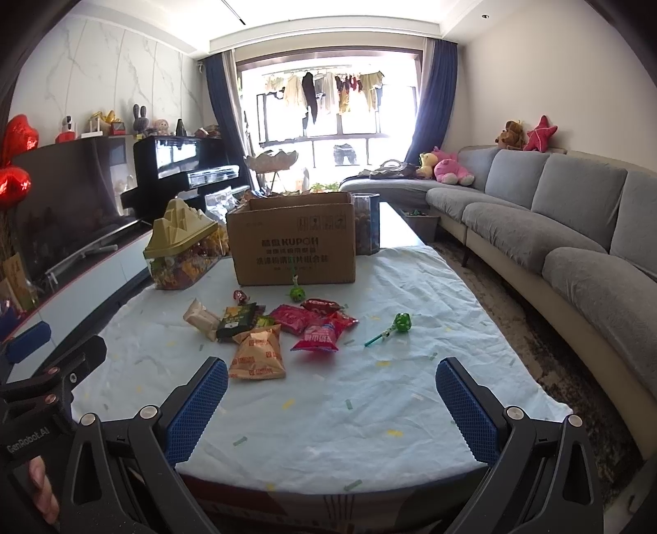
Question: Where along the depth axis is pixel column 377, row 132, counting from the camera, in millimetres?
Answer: The distance from the camera to pixel column 377, row 132 is 3627 millimetres.

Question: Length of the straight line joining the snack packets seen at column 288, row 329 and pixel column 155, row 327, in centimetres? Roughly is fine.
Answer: The estimated distance from pixel column 155, row 327 to the snack packets seen at column 288, row 329 is 25 centimetres.

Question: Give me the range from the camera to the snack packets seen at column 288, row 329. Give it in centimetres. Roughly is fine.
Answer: The camera is separated from the snack packets seen at column 288, row 329 by 35 centimetres.

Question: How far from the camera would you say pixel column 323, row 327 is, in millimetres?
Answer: The z-distance from the camera to pixel column 323, row 327 is 308 millimetres.

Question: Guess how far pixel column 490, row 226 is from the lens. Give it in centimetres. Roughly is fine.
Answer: The estimated depth of pixel column 490, row 226 from the camera is 100 centimetres.

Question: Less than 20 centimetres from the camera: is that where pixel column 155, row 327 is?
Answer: No.

